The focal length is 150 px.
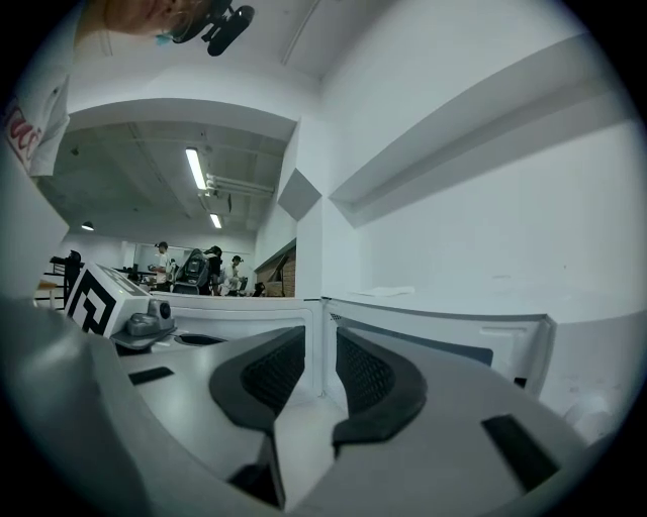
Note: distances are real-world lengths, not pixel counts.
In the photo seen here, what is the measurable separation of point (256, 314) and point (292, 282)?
113.1 centimetres

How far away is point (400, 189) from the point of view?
557 mm

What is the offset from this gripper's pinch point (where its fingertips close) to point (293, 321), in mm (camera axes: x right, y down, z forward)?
(-52, 86, 190)

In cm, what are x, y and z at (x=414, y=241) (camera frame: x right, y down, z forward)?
(33.6, -4.6, 49.9)

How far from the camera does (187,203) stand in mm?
3761

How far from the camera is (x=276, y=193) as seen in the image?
8.420 ft

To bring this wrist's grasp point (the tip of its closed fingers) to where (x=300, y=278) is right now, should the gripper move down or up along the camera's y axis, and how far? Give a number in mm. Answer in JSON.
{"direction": "down", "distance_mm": 96}

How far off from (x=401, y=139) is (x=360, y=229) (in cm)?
45.9

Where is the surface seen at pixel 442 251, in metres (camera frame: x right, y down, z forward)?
(0.381, -0.008, 0.409)

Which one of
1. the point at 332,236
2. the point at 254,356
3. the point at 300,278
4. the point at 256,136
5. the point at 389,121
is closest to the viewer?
the point at 254,356

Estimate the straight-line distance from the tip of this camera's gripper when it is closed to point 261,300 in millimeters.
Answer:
205

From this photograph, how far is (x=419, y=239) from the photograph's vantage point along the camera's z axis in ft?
1.593

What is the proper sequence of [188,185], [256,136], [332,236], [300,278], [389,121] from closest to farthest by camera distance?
[389,121]
[332,236]
[300,278]
[256,136]
[188,185]

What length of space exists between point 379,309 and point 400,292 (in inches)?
6.66

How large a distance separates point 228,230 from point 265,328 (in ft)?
18.142

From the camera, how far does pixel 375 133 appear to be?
46.8 centimetres

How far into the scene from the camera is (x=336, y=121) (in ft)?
2.484

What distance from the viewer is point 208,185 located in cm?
246.5

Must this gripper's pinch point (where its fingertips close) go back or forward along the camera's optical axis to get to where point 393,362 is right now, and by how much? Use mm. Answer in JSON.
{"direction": "back", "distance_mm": 45}

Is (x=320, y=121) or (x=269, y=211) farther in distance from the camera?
(x=269, y=211)

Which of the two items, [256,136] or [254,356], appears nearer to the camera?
[254,356]

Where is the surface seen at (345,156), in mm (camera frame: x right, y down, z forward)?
(110, -468, 645)

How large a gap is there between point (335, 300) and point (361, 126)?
71.8 cm

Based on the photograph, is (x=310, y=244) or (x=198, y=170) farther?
(x=198, y=170)

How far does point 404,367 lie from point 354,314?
0.203 meters

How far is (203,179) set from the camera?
7.586 feet

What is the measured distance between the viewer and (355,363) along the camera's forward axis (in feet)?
0.283
